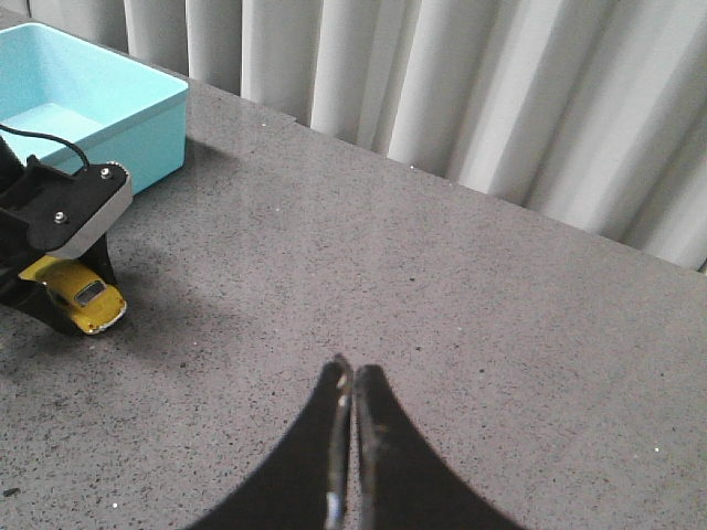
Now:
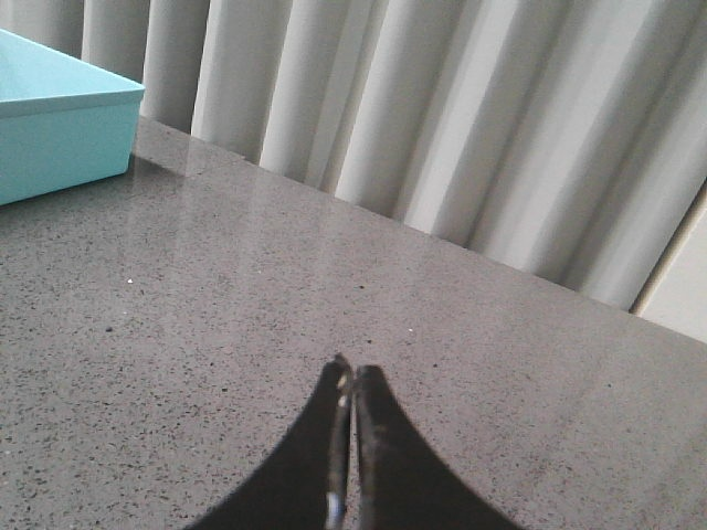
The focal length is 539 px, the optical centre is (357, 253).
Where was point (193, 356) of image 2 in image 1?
[257, 385]
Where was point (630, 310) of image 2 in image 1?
[699, 270]
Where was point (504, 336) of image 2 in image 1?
[555, 323]
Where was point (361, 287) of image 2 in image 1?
[412, 280]
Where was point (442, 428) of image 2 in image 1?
[484, 445]
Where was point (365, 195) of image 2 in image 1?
[418, 153]
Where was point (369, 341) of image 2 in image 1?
[418, 348]
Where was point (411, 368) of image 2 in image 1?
[458, 375]
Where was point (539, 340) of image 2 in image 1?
[593, 324]
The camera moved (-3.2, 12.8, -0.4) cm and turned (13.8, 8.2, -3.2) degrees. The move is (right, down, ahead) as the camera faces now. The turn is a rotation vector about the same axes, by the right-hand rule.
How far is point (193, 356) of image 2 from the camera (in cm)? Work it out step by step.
In image 1: (257, 385)
Lens distortion: small
Corrected for the turn = (257, 385) rotated by (-13.8, -8.2, 3.2) degrees = (148, 534)
Parallax in y = 534 - 356 = 178 px
Pixels from centre = 534 - 253 = 281 px
Depth = (focal length * move down - pixels from centre * move ahead) / parallax = (539 * 12.8 - 281 * (-0.4)) / 178 = (6899.2 - (-112.4)) / 178 = 7011.6 / 178 = 39.4 cm
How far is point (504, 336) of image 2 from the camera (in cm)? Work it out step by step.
In image 1: (555, 323)
Lens distortion: small
Corrected for the turn = (555, 323) rotated by (-13.8, -8.2, 3.2) degrees = (473, 466)
Parallax in y = 466 - 336 = 130 px
Pixels from centre = 466 - 253 = 213 px
Depth = (focal length * move down - pixels from centre * move ahead) / parallax = (539 * 12.8 - 213 * (-0.4)) / 130 = (6899.2 - (-85.2)) / 130 = 6984.4 / 130 = 53.7 cm
